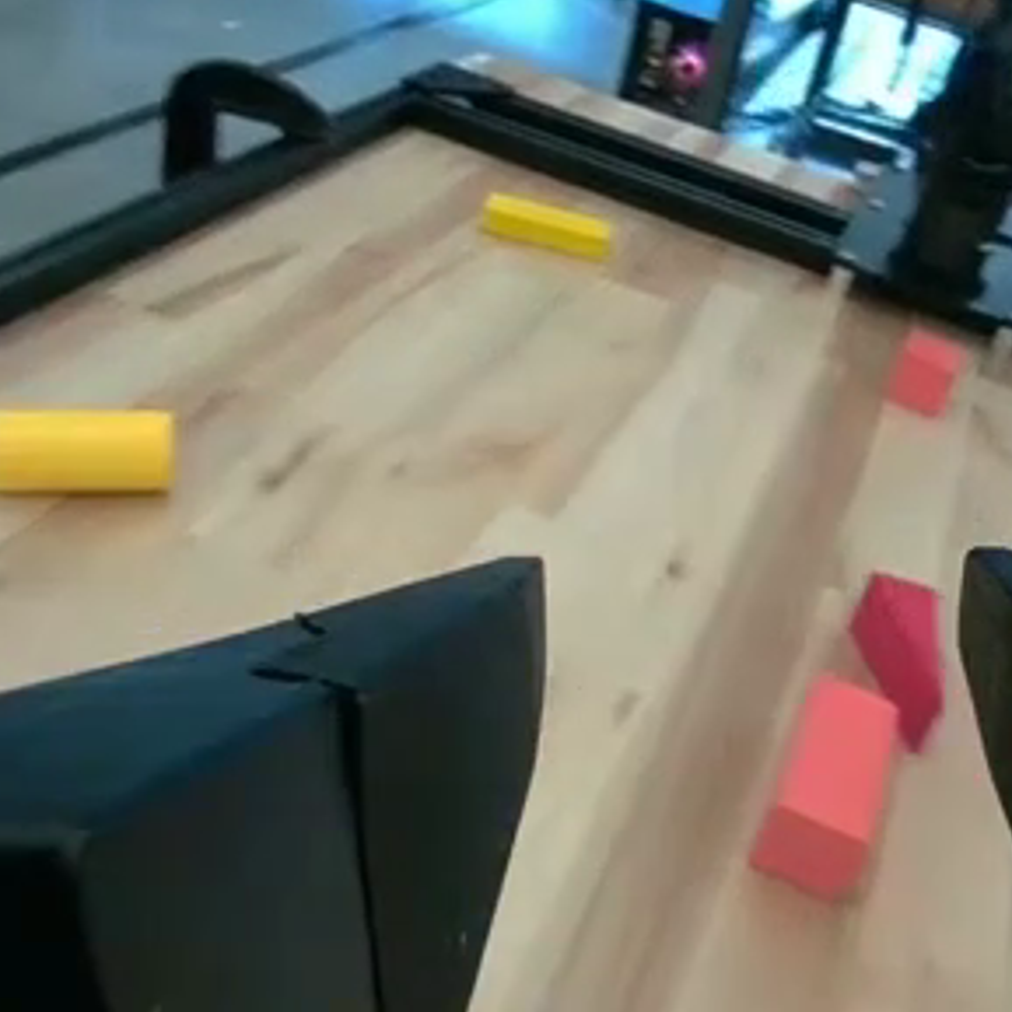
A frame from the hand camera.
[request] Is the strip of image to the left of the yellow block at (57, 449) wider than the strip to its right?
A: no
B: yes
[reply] A
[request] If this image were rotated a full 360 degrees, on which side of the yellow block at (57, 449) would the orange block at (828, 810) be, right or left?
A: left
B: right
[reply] B
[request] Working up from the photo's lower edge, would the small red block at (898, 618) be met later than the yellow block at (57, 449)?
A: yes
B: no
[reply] B
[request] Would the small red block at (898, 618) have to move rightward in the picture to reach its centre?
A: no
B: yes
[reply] A
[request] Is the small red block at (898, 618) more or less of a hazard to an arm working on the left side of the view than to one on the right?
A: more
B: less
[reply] B
